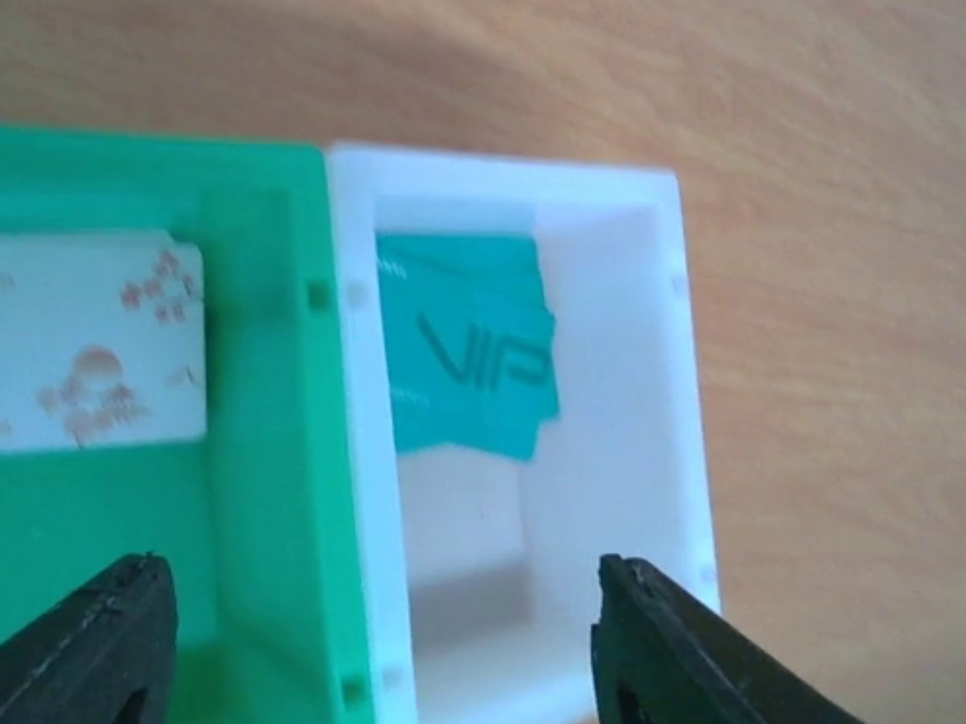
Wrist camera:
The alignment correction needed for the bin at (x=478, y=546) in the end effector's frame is 3.4 centimeters right and 12.4 centimeters down.
